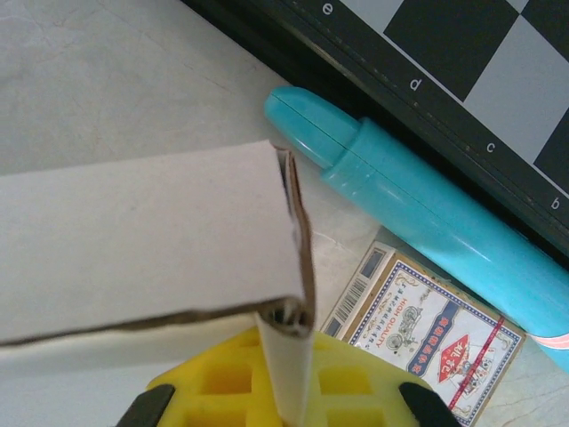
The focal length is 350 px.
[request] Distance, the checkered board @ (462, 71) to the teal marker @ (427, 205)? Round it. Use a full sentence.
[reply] The segment joining the checkered board @ (462, 71) and the teal marker @ (427, 205) has a length of 5 centimetres.
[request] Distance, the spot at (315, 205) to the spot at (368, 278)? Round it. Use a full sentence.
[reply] The segment joining the spot at (315, 205) and the spot at (368, 278) has a length of 4 centimetres.
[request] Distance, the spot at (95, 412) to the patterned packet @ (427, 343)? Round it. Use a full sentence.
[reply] The segment joining the spot at (95, 412) and the patterned packet @ (427, 343) has a length of 15 centimetres.
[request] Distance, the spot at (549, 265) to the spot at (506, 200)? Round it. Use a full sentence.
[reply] The segment joining the spot at (549, 265) and the spot at (506, 200) has a length of 4 centimetres.
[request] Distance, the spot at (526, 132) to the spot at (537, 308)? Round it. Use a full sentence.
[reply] The segment joining the spot at (526, 132) and the spot at (537, 308) has a length of 8 centimetres.
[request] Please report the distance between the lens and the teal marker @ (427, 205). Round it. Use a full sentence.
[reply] The picture puts the teal marker @ (427, 205) at a depth of 14 centimetres.
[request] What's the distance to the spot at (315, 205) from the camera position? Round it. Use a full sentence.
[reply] The distance between the lens and the spot at (315, 205) is 16 centimetres.
